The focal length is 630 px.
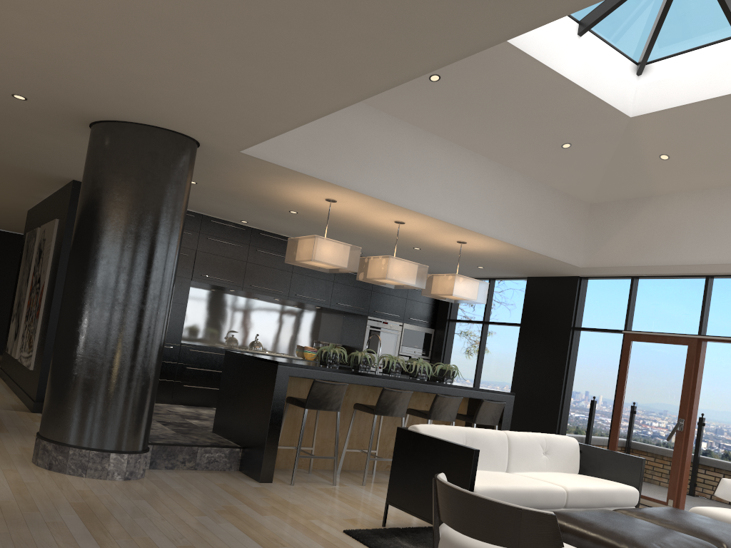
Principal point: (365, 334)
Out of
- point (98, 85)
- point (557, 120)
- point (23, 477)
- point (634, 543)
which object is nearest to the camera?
point (634, 543)

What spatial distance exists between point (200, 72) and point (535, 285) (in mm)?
6431

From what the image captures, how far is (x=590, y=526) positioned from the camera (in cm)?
363

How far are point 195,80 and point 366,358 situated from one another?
328 centimetres

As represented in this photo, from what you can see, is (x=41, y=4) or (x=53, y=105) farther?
(x=53, y=105)

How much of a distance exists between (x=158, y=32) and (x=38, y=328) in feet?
18.0

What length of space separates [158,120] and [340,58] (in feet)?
6.73

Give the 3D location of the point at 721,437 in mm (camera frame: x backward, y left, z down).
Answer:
(-8581, -4845, 1399)

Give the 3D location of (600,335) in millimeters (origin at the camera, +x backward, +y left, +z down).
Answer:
(-8237, -3065, 18)

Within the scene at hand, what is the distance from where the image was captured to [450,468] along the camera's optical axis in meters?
4.21

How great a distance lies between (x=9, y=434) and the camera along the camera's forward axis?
231 inches

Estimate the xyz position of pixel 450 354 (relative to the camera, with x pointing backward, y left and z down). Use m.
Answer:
(-10.46, -1.40, 0.33)

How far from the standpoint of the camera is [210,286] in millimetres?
8725

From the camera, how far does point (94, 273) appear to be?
4.84 meters

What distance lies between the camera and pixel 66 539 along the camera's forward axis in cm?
343

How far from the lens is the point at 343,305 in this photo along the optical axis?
31.3ft

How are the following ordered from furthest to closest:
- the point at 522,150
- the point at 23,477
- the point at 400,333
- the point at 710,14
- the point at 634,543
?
the point at 400,333 > the point at 522,150 > the point at 710,14 > the point at 23,477 > the point at 634,543

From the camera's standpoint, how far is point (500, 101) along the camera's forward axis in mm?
5875

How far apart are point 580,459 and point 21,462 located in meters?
4.69

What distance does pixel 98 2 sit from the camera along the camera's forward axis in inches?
121

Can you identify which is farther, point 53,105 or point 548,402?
point 548,402

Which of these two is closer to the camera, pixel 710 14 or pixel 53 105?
pixel 53 105

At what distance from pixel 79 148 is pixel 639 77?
5370 millimetres
